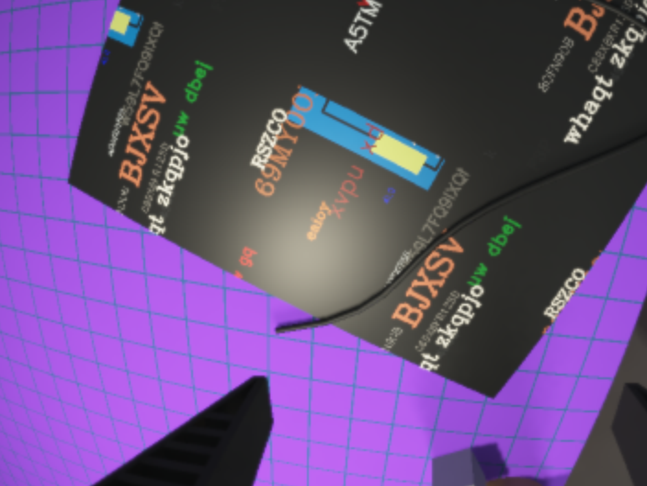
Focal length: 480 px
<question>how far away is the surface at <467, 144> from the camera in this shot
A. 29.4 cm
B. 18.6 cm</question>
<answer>A.</answer>
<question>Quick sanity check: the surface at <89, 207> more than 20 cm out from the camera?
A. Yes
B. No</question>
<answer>A.</answer>
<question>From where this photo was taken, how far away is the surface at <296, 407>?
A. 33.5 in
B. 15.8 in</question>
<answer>B.</answer>
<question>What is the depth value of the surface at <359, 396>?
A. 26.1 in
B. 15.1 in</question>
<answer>B.</answer>
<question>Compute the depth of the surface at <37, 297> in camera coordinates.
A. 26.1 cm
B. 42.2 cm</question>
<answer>B.</answer>
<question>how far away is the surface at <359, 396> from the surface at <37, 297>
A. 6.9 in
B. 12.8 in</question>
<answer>B.</answer>
